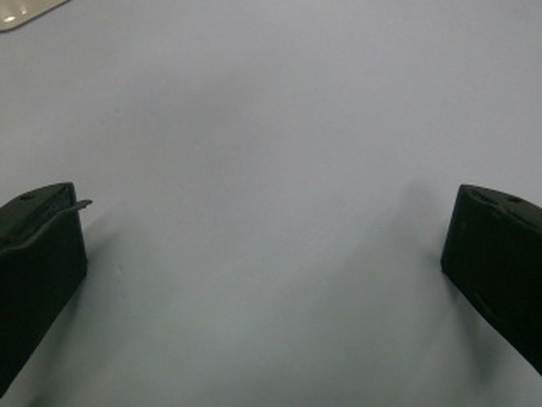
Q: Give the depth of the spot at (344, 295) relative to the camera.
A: The camera is 9.5 centimeters from the spot at (344, 295).
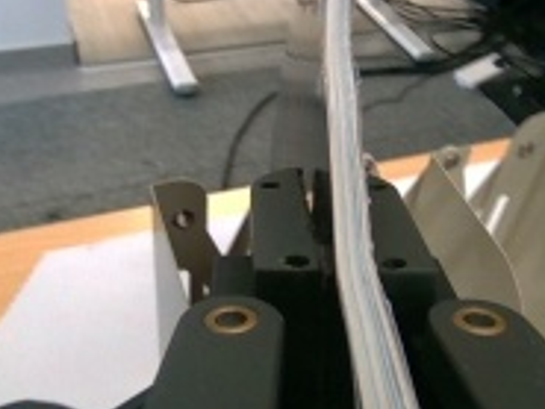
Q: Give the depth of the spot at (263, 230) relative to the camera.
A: The camera is 9.6 centimeters from the spot at (263, 230).
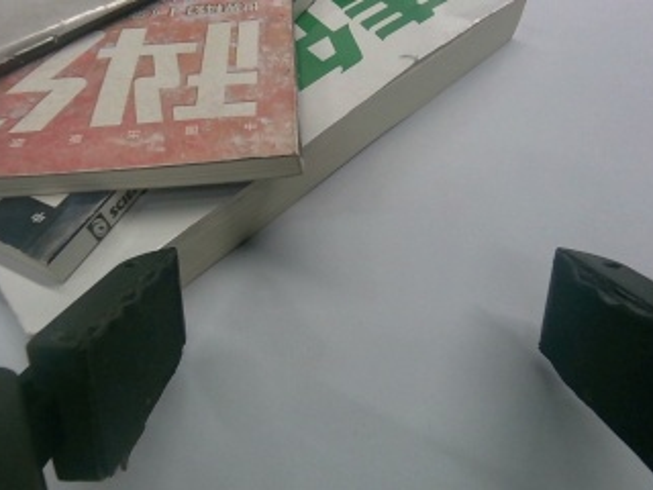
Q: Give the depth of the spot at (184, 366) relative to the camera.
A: The camera is 10.5 centimeters from the spot at (184, 366).
